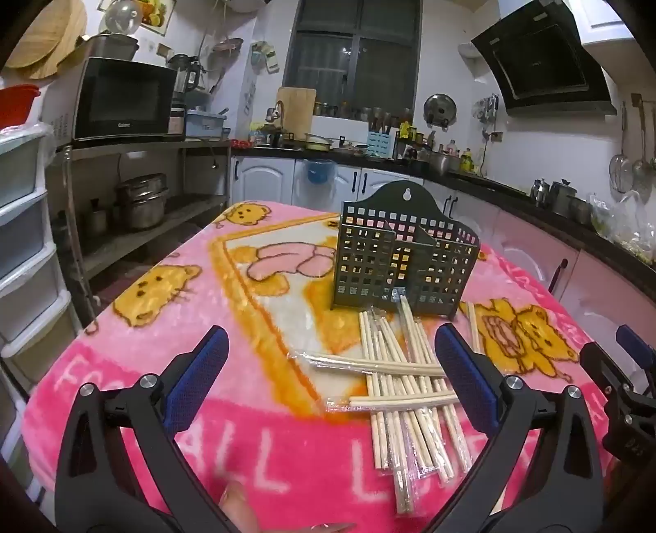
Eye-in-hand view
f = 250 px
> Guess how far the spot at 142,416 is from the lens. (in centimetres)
4.7 cm
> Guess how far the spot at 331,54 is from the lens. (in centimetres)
170.6 cm
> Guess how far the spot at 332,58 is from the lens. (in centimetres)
172.3 cm
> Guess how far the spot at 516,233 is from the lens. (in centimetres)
62.1 cm
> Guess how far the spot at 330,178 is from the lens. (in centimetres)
144.1 cm
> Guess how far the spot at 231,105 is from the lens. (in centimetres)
151.9 cm
